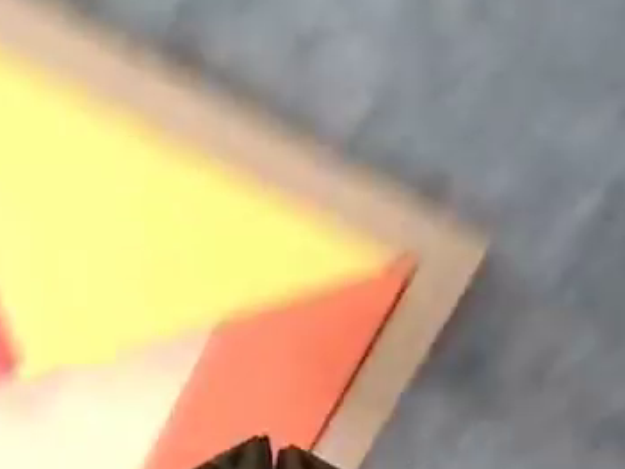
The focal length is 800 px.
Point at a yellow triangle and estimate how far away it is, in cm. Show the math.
Position in the image: (114, 241)
Opposite edges: (12, 339), (131, 114)
Apparent size = √((131 - 12)² + (339 - 114)²) = 255 px
Actual size ≈ 4.3 cm
Depth = focal length · actual size / apparent size = 800 · 4.3 / 255 = 13.5 cm
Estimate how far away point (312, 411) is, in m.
0.146
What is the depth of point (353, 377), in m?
0.147
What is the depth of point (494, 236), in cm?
15.0
